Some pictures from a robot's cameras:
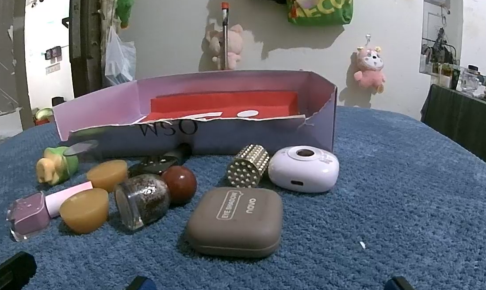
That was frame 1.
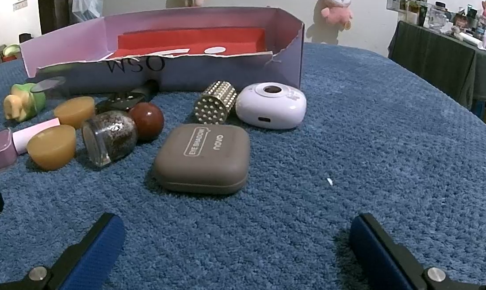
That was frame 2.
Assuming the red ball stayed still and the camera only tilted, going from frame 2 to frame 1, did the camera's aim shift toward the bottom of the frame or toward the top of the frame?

toward the top of the frame

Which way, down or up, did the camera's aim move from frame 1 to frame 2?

down

